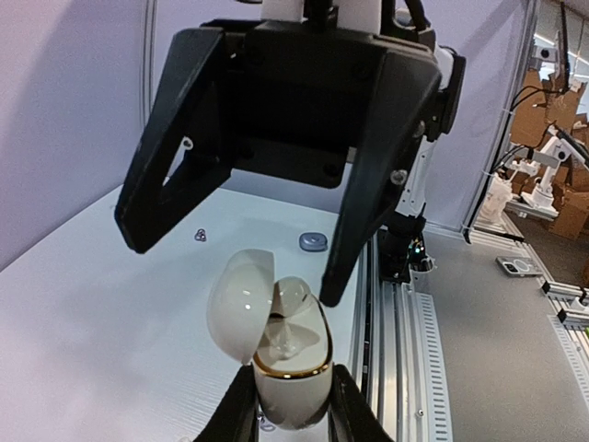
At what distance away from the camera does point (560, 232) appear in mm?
2821

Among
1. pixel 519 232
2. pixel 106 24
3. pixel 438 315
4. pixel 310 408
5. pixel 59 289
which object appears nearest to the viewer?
pixel 310 408

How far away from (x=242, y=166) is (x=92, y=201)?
798 mm

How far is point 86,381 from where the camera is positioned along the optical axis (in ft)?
1.092

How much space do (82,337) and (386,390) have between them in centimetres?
47.7

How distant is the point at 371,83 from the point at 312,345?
0.088m

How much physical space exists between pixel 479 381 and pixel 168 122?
57.1 centimetres

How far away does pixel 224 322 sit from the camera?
72 mm

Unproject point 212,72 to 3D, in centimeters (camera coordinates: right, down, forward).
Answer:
(-2.7, -4.9, 9.7)

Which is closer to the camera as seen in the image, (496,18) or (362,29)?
(362,29)

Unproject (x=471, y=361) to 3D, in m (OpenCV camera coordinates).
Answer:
(0.317, 0.256, 0.451)

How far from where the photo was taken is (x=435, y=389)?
40.0 centimetres

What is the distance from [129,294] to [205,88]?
20.17 inches

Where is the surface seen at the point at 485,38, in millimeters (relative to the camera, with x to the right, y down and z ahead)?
(490, -451, 601)

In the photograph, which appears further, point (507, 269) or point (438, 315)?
point (507, 269)

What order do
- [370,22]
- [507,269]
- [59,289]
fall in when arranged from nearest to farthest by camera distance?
[370,22]
[59,289]
[507,269]

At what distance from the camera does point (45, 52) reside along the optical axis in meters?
0.453

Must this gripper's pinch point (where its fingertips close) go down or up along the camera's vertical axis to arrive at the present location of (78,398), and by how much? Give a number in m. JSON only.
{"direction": "down", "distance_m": 0.194}

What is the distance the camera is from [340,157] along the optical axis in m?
0.128

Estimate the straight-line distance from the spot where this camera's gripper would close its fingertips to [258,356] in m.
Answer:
0.028

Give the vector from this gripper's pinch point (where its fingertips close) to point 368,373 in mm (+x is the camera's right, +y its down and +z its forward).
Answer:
(117, 187, 336)

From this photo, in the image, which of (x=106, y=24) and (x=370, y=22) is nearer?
(x=370, y=22)

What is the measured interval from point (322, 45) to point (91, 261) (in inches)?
24.91

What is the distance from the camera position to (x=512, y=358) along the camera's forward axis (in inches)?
17.79

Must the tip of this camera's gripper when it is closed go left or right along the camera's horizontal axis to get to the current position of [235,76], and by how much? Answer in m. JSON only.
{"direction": "left", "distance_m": 0.023}

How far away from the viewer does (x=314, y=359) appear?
7.3 cm

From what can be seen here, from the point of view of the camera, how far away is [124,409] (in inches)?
12.47
